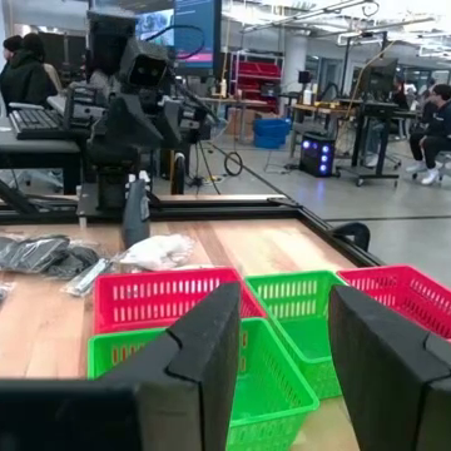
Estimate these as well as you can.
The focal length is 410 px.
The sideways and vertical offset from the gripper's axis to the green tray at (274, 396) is 1.3 cm right and 19.8 cm down.
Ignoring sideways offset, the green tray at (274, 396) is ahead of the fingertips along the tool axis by 17.4 cm.
